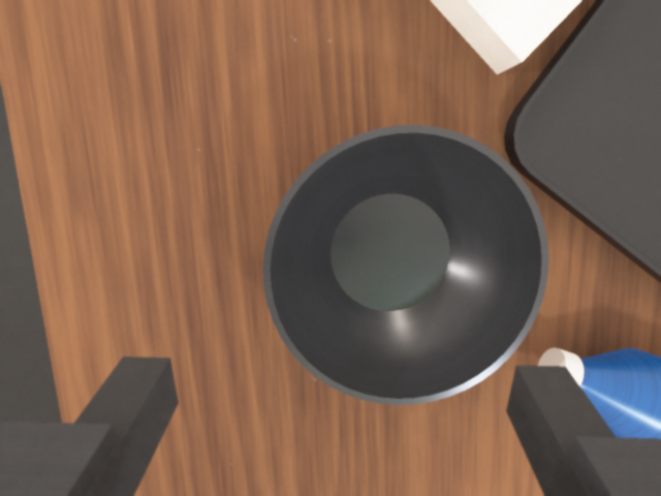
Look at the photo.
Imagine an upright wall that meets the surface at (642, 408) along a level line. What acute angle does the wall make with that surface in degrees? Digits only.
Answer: 62
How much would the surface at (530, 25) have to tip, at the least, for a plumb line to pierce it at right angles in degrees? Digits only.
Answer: 0
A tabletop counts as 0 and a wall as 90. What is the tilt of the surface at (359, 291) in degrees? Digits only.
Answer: 0
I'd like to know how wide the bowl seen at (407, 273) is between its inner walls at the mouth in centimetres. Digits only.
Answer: 16.0
